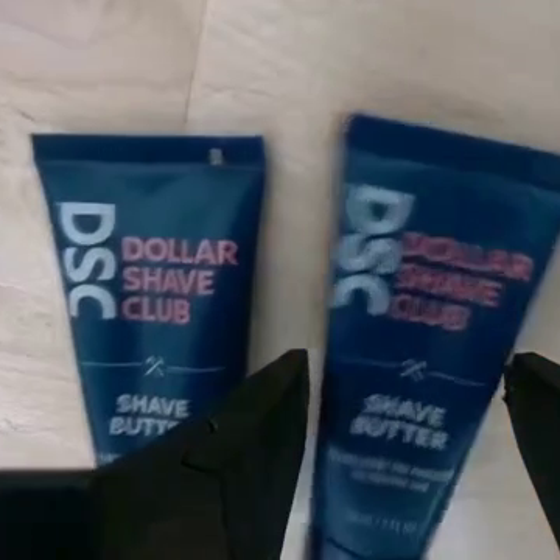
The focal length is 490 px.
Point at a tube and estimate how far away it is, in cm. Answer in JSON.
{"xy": [153, 195], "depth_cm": 10.8}
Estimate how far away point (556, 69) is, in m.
0.101
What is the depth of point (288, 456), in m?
0.084
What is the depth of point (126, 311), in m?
0.116
